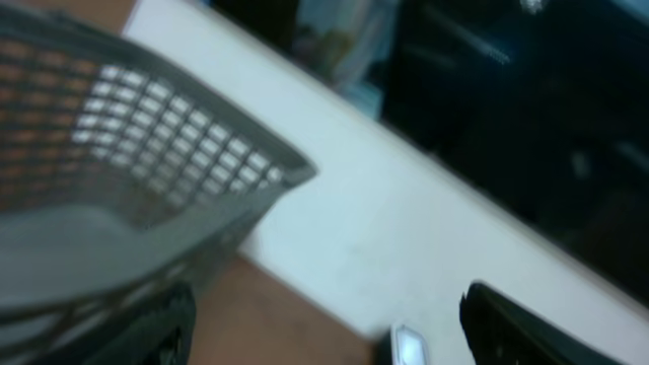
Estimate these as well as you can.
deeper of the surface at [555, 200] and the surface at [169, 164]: The surface at [555, 200].
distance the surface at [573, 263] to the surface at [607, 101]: 30.5 cm.
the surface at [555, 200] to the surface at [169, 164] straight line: 67.6 cm.
